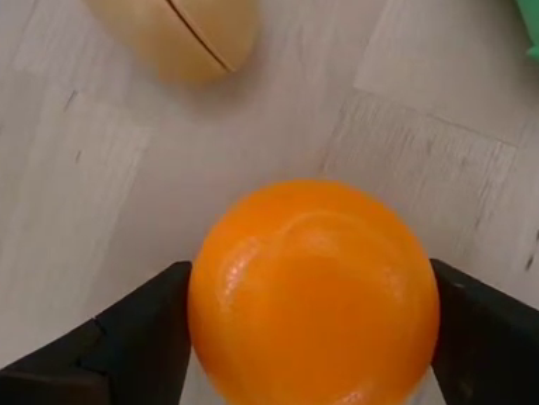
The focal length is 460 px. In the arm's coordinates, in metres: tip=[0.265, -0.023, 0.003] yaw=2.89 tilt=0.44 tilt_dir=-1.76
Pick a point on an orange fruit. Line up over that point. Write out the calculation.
Orange fruit: at (315, 296)
Where the gripper would land: (294, 280)
Gap right in the image ~ 0.002 m
Gap up in the image ~ 0.000 m
Image right, in the arm's axes = (cos(yaw), sin(yaw)) = (cos(2.89), sin(2.89)) = (-0.969, 0.249)
Image up, in the arm's axes = (-sin(yaw), cos(yaw)) = (-0.249, -0.969)
Move = gap right * image right + gap up * image up = 0.002 * (-0.969, 0.249) + 0.000 * (-0.249, -0.969) = (-0.002, 0.000) m
New position = tip + move = (0.265, -0.023) + (-0.002, 0.000) = (0.263, -0.023) m
Length of the move = sqrt((-0.002)**2 + 0.000**2) = 0.002 m
Lined up already (within 0.02 m)? 0.002 < 0.02, so yes
